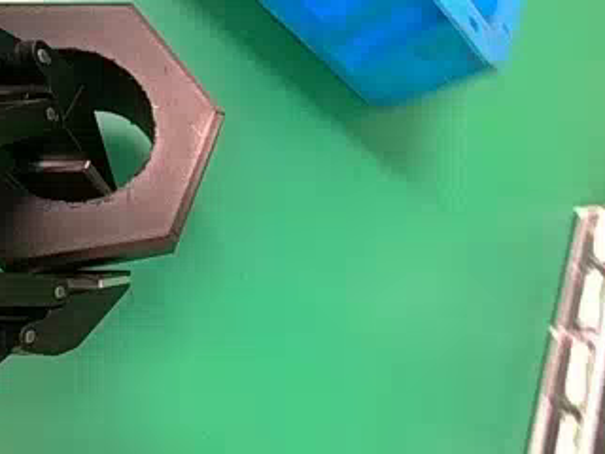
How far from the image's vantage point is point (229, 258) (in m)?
0.255

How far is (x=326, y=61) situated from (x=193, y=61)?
9.4cm

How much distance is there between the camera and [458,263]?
1.264 feet

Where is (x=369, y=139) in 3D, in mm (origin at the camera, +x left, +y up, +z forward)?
(-53, 69, 325)

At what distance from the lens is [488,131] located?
41.8 centimetres

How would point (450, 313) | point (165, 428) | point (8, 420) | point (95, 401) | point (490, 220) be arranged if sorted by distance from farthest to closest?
point (490, 220) > point (450, 313) > point (165, 428) > point (95, 401) > point (8, 420)

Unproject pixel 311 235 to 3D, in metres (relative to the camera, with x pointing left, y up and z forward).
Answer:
(-0.006, -0.006, 0.290)

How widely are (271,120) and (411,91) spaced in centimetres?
9.9

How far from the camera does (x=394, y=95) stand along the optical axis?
0.295m

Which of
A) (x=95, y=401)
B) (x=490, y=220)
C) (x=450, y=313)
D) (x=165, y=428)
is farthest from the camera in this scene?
(x=490, y=220)

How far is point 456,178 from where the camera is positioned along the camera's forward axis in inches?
15.21

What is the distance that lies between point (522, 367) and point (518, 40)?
361mm

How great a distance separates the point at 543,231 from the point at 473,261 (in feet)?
0.460

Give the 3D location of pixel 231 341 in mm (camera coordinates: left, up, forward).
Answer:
(45, -72, 255)

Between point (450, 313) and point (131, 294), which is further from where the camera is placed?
point (450, 313)

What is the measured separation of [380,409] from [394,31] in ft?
0.907

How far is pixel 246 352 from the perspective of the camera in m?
0.260

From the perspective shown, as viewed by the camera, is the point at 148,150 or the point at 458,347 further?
the point at 458,347

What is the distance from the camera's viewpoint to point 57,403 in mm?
200

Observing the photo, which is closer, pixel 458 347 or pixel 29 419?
pixel 29 419

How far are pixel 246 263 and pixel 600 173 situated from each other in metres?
0.549

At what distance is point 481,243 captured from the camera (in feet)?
1.334

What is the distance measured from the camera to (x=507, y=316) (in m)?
0.431
